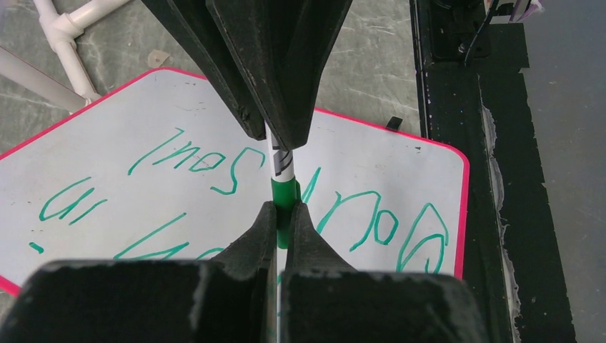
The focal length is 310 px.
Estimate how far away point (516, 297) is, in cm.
31.1
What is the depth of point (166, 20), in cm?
8.5
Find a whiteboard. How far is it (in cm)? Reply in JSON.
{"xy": [137, 182], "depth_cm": 27.7}
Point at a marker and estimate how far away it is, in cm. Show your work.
Position in the image: (284, 185)
Edge pixels: (272, 186), (298, 183)
Size in pixels = sqrt((298 - 272)^2 + (186 - 183)^2) = 26 px
Actual size: about 1.2 cm
Depth = focal length * actual size / size in pixels = 310 * 1.2 / 26 = 14.3 cm
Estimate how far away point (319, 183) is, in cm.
28.7
